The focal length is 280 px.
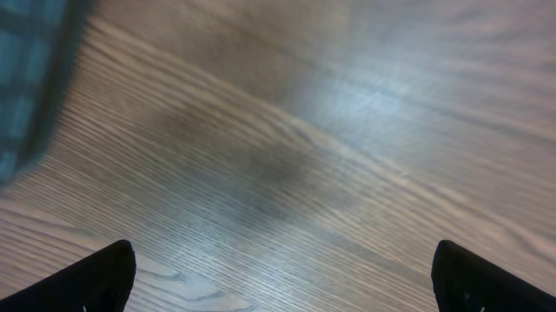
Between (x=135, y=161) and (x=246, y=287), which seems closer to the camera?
(x=135, y=161)

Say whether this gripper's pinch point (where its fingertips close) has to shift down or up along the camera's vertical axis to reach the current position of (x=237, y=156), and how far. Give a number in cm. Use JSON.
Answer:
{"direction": "up", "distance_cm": 3.4}

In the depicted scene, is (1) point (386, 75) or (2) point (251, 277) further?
(2) point (251, 277)

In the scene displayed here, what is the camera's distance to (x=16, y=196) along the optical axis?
0.743ft

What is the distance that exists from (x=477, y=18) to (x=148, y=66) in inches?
9.26

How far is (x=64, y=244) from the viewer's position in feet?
0.770

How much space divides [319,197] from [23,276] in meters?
0.264

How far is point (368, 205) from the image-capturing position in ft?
0.732

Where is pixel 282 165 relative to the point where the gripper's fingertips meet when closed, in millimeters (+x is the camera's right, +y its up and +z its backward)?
(4, 27, -122)

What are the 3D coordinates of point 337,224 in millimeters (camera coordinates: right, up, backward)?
(47, -55, -227)

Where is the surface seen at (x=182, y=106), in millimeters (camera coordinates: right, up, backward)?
(-72, 38, -210)

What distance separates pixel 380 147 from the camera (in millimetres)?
214

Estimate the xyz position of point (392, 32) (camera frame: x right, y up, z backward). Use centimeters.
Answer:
(8.0, 8.8, -19.7)

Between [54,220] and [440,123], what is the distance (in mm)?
317

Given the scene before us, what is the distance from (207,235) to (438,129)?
0.651ft

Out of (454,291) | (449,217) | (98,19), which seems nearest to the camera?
(454,291)

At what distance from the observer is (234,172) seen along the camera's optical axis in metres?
0.219

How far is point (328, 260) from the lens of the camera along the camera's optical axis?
23.3cm

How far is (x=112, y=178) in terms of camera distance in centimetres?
22.2

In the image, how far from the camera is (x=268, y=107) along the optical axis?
0.209 meters

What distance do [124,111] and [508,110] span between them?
28.6 cm

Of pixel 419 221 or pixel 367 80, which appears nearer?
pixel 367 80

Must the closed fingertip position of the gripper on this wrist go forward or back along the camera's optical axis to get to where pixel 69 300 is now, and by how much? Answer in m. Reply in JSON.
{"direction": "back", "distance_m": 0.029}

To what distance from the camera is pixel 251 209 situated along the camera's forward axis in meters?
0.225

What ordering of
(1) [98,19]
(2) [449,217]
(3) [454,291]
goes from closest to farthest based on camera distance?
1. (3) [454,291]
2. (1) [98,19]
3. (2) [449,217]

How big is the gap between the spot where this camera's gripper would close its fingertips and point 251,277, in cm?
16.0

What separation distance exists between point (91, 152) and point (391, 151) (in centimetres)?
23.2
